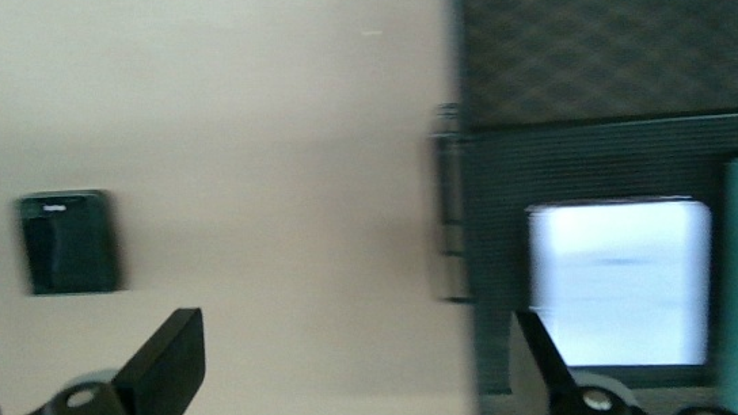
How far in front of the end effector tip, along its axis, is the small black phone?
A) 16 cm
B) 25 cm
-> B
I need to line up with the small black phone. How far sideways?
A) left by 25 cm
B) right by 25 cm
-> A
